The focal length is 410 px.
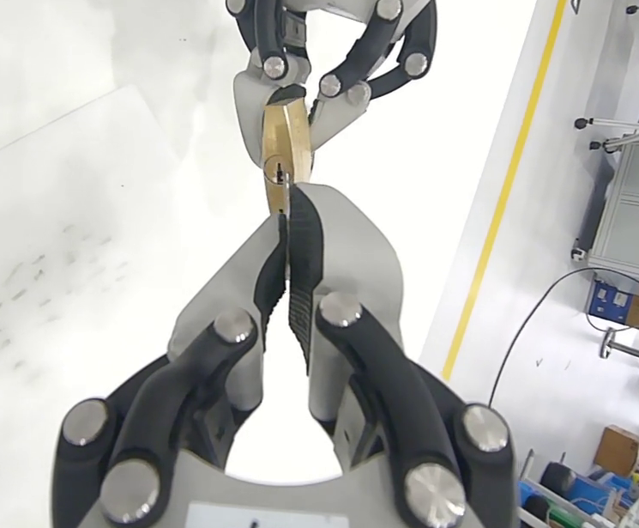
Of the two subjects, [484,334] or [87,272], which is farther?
[484,334]

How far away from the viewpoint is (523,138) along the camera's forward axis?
2.139m

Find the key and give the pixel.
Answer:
[278,177]

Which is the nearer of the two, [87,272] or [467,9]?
[87,272]

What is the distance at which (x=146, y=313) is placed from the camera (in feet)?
0.959

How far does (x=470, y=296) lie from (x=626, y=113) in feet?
7.021

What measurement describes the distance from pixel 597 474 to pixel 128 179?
255.78 inches

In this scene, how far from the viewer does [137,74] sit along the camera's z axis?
243mm

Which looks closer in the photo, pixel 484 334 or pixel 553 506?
pixel 484 334

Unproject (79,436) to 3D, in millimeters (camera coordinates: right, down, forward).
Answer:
(-44, 33, 74)

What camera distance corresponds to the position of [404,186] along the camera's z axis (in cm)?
44.5

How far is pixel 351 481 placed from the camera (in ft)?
0.231

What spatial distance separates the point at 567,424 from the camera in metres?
3.905

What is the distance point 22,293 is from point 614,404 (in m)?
6.086

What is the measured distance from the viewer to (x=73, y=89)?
22.2cm

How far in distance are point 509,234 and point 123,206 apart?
2338mm

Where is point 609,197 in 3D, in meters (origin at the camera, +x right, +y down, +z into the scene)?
(1.971, -0.451, 2.890)

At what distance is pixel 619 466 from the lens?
512.0 centimetres
